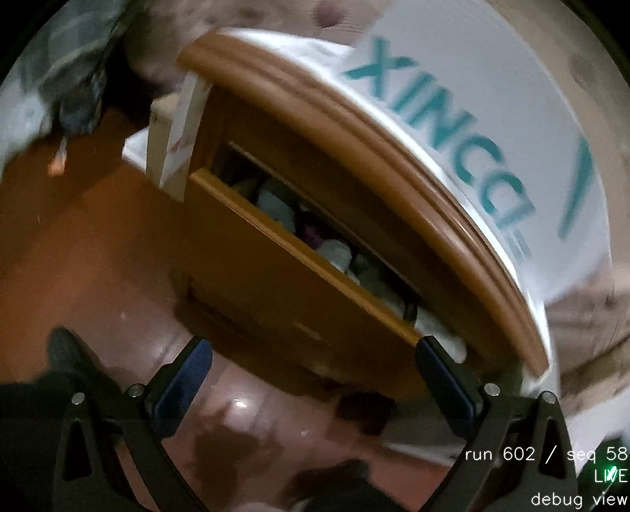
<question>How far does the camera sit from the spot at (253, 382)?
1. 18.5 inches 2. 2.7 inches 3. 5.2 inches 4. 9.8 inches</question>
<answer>1. 18.5 inches</answer>
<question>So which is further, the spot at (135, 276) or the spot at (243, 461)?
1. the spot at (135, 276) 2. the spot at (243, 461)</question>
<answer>1. the spot at (135, 276)</answer>
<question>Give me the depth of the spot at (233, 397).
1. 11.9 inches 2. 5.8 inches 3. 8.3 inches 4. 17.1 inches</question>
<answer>4. 17.1 inches</answer>
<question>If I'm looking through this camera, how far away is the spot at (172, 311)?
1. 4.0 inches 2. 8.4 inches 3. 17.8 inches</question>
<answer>3. 17.8 inches</answer>
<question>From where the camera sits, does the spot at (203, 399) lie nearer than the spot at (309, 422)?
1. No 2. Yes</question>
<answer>2. Yes</answer>
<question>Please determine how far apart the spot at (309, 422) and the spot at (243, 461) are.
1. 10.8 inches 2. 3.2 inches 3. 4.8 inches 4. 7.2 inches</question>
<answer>4. 7.2 inches</answer>
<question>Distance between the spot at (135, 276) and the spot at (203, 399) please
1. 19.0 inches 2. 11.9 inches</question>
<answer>2. 11.9 inches</answer>
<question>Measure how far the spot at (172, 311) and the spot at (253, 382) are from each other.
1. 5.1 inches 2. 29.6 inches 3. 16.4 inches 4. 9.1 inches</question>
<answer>4. 9.1 inches</answer>
